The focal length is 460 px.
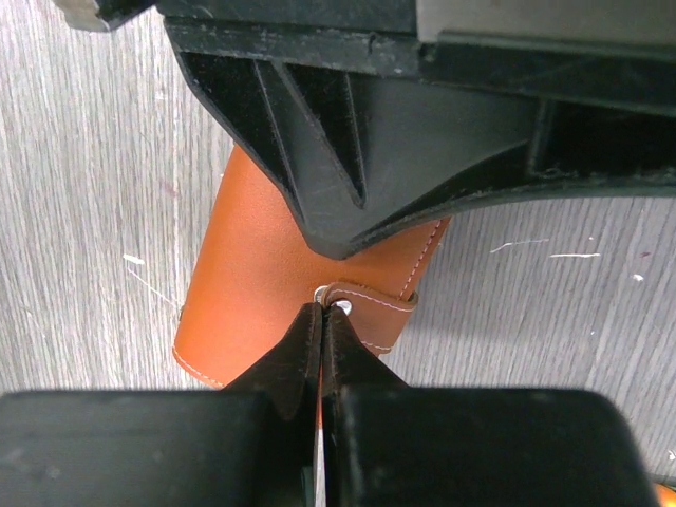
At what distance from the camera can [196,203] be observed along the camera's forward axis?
17.4 centimetres

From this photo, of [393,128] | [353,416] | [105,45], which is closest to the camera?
[353,416]

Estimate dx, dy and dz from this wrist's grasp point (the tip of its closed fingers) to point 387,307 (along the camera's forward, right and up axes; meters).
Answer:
(0.003, 0.022, 0.002)

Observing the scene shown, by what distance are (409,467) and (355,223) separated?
89 mm

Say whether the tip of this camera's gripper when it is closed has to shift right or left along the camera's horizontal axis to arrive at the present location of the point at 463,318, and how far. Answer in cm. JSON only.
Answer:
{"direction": "right", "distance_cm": 5.5}

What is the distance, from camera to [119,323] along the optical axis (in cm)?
19.8

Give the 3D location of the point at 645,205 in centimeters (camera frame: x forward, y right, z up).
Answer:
(15.8, 10.6, 1.7)

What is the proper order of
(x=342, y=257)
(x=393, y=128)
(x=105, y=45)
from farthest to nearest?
(x=105, y=45) > (x=342, y=257) > (x=393, y=128)

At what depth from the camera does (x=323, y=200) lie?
0.381 ft

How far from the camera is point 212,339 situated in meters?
0.17

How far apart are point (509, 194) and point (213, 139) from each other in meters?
0.12

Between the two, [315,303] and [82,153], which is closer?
[315,303]

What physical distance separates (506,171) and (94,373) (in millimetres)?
207

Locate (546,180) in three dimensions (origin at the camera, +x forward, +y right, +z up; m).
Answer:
(0.065, 0.029, 0.010)

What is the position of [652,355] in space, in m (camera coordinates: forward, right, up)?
(0.178, 0.122, -0.040)

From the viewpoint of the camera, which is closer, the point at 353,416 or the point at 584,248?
the point at 353,416

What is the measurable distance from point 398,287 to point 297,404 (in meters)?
0.09

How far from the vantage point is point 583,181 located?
0.06 metres

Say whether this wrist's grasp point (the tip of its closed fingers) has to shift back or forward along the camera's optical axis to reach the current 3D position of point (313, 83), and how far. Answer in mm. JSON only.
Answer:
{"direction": "back", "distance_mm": 71}

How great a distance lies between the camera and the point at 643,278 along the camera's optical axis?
16.7 cm

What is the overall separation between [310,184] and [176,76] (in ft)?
0.26

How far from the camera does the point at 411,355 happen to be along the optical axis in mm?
189

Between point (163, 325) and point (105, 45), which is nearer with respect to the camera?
point (105, 45)

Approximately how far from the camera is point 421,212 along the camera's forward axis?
0.315 feet

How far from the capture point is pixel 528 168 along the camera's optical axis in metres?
0.07

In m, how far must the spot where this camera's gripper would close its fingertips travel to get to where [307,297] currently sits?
0.008

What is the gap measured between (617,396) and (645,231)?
0.07 metres
